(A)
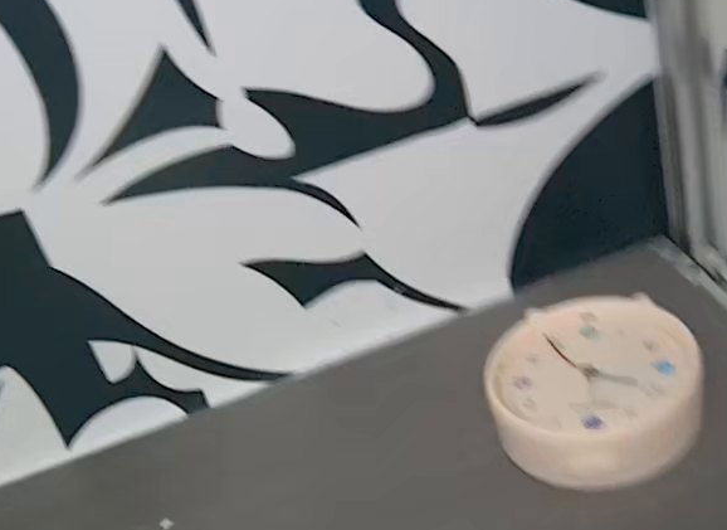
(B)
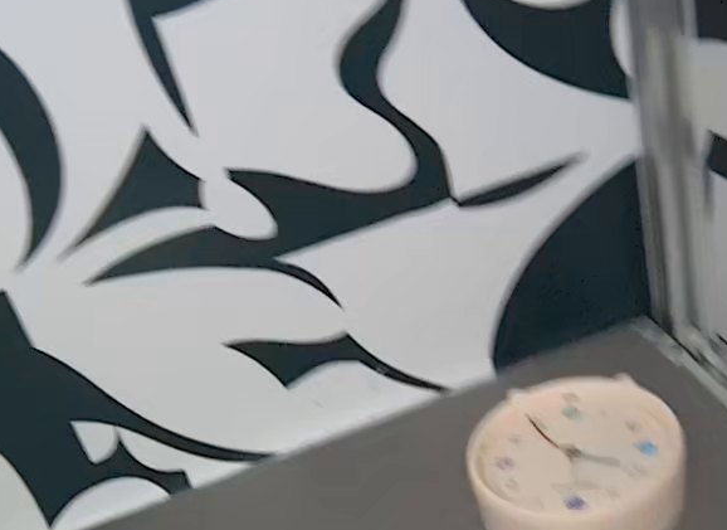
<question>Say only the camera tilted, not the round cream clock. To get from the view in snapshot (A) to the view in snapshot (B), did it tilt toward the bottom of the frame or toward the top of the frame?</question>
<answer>toward the top of the frame</answer>
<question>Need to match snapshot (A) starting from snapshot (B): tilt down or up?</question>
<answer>down</answer>
